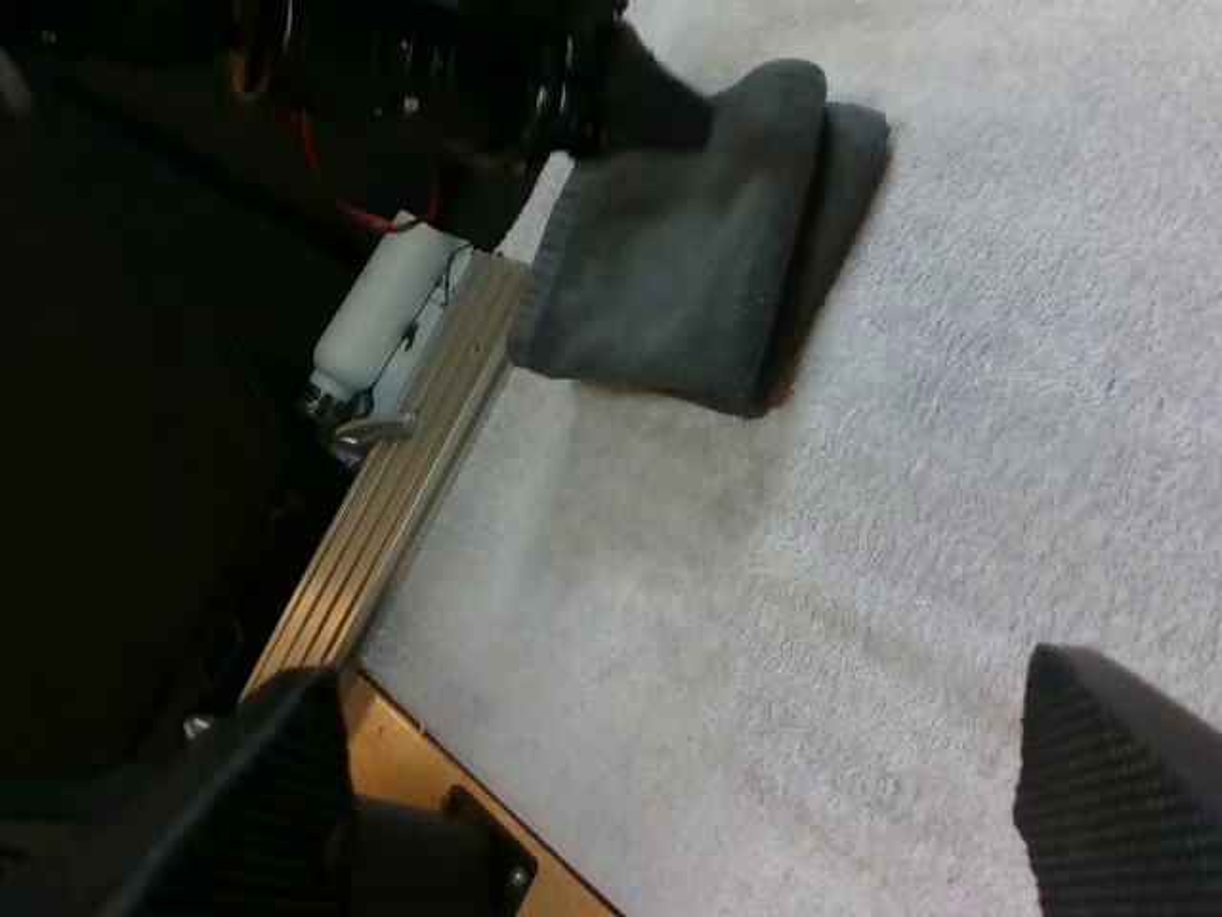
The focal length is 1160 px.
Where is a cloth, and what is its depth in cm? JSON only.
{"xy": [669, 281], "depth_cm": 58.6}
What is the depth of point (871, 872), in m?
0.424
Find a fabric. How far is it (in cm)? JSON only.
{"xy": [728, 648], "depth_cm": 50.6}
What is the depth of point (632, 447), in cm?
59.4
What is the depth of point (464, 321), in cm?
72.4
